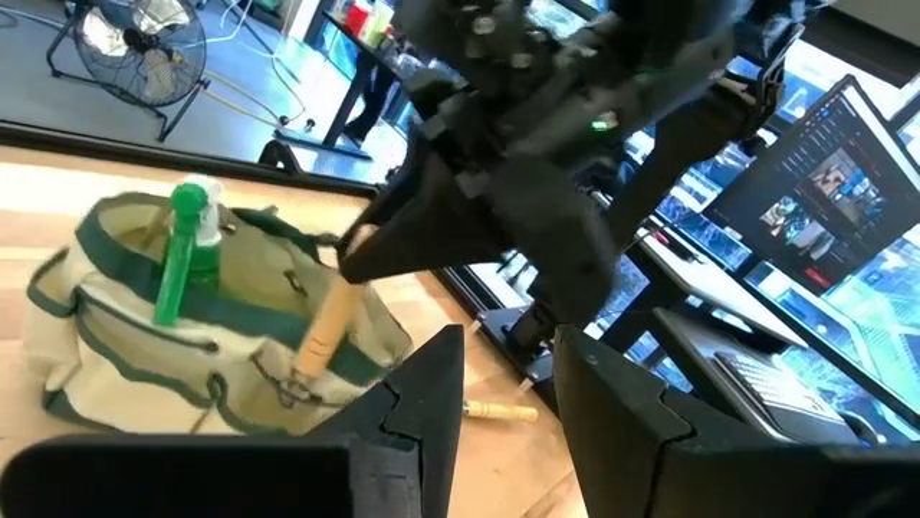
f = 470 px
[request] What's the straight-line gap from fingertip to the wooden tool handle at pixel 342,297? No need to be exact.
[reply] Around 6 inches, I'd say.
